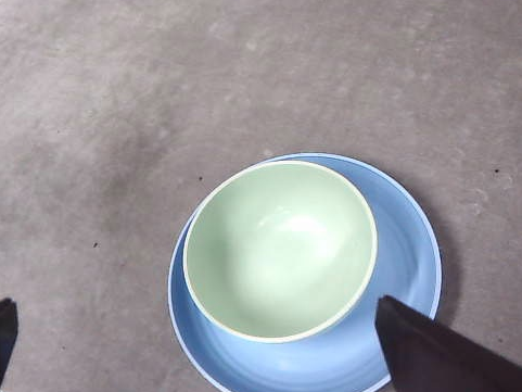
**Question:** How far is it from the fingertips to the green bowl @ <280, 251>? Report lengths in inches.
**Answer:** Distance is 10.9in.

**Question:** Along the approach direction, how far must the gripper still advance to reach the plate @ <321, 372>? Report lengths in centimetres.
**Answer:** The plate @ <321, 372> is 16.2cm ahead.

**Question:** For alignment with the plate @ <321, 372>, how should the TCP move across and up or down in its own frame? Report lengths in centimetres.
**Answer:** Shift 8.4cm to the right and 16.1cm down.

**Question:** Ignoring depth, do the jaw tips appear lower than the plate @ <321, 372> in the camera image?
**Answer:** No.

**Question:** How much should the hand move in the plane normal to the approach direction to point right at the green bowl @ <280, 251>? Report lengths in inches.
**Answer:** You'd move 2.6in to the right and 4.4in down.

